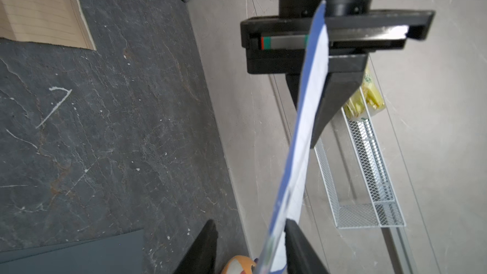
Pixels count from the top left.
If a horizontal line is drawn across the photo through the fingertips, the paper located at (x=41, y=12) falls above it.
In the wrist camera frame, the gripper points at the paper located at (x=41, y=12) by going up.
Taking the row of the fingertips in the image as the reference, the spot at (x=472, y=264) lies below it.
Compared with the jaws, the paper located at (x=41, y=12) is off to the left.
